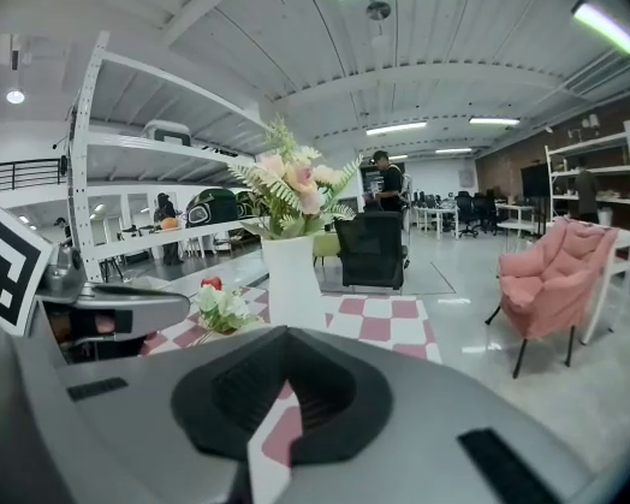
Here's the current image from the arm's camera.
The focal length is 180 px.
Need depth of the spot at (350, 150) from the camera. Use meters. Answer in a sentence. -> The spot at (350, 150) has a depth from the camera of 4.84 m.
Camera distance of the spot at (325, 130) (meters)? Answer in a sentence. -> From the lens, the spot at (325, 130) is about 3.77 m away.
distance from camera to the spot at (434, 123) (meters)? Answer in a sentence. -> In camera coordinates, the spot at (434, 123) has a depth of 3.52 m.
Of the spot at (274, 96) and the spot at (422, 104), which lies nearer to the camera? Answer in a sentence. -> For the spot at (274, 96) versus the spot at (422, 104), closer to the camera is the spot at (274, 96).
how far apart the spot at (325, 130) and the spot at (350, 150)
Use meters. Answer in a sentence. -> The spot at (350, 150) lies at a distance from the spot at (325, 130) of about 1.33 m.
